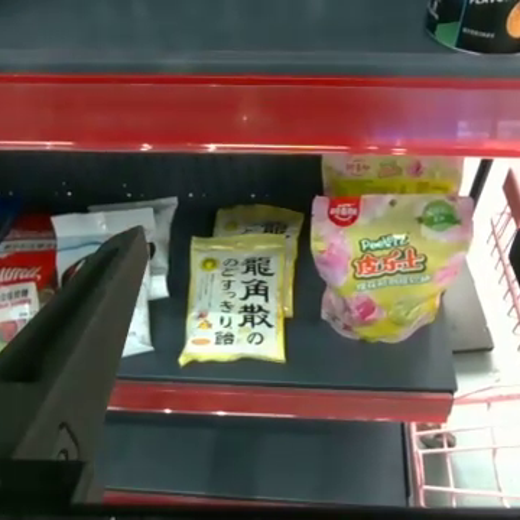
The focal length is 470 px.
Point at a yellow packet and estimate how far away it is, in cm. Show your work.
Location: (236, 319)
Endpoints: (189, 299), (280, 299)
Size in the image = 280 - 189 = 91 px
Actual size ≈ 12.1 cm
Depth = focal length * actual size / size in the image = 470 * 12.1 / 91 = 62.5 cm
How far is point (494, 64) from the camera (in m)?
0.237
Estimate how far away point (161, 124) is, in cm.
25.5
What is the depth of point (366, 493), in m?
0.879
